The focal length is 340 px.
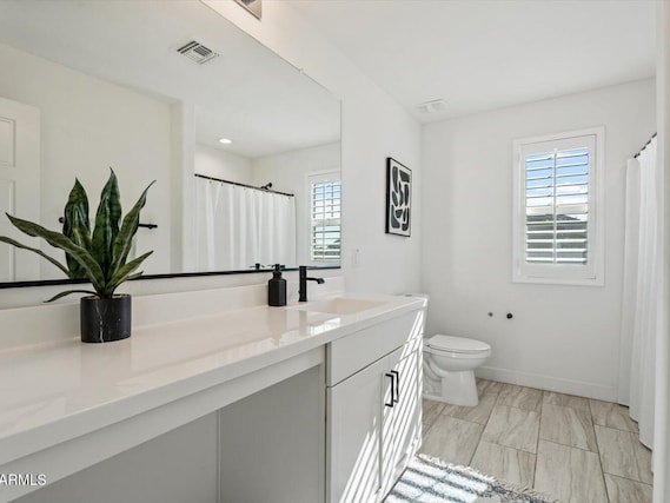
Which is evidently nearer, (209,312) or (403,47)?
(209,312)

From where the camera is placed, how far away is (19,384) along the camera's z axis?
626 mm

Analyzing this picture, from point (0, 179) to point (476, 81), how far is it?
2.66 m

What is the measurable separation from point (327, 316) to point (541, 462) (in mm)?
1452

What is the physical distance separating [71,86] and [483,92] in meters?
2.61

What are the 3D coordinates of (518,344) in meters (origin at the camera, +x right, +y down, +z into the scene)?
(1.51, 0.76, 2.80)

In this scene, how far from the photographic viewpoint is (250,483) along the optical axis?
1224 mm

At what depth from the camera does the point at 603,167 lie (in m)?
2.51

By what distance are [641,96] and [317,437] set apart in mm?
3084

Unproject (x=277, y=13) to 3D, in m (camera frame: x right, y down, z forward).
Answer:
(-0.28, -1.14, 1.64)

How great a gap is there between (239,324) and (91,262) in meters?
0.46

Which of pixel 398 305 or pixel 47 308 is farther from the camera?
pixel 398 305

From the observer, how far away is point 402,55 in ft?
7.01

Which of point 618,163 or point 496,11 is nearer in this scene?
point 496,11

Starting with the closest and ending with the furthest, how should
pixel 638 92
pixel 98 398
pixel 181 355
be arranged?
1. pixel 98 398
2. pixel 181 355
3. pixel 638 92

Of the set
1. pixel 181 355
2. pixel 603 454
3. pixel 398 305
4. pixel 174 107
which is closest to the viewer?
pixel 181 355

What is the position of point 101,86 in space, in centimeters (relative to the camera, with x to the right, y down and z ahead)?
(-70, -50, 103)

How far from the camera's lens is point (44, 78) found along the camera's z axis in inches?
36.3

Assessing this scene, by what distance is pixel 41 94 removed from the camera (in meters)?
0.92

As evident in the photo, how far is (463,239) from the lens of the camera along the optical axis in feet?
10.0

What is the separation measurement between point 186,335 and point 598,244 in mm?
2849

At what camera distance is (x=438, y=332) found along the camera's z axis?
10.3 feet

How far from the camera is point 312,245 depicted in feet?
6.13
